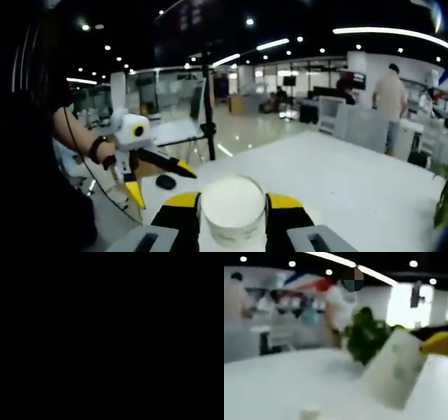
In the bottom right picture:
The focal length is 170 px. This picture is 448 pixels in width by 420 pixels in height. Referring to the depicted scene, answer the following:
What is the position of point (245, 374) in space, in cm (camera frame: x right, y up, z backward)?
(-45.0, -15.6, -75.6)

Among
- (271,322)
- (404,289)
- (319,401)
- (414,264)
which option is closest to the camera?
(319,401)

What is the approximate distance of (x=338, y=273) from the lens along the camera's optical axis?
611.6 centimetres

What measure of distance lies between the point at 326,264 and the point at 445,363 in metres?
5.537

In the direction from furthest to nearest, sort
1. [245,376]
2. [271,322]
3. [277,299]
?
1. [277,299]
2. [271,322]
3. [245,376]

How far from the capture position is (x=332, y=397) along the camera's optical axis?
0.586 meters

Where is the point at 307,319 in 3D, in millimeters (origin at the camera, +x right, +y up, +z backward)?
(-771, 458, -4663)

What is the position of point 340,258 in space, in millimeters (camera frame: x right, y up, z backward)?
(45, 1977, -4151)

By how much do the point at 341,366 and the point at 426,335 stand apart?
766 mm

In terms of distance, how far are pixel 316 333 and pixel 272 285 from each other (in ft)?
9.414

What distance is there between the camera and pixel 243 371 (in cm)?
80.5

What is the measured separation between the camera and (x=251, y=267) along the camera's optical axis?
445.6 cm

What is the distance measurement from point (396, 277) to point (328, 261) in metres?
2.346

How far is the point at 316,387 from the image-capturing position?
667mm

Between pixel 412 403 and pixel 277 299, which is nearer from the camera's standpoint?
pixel 412 403

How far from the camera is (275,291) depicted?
5.030 metres

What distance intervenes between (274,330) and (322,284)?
12.229 ft

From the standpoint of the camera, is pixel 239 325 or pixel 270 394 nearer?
pixel 270 394

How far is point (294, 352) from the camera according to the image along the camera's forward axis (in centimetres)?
124.6

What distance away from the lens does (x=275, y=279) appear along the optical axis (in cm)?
500.0

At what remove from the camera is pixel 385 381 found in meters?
0.181

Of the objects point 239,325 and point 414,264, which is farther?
point 414,264

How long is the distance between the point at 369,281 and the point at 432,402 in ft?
21.596
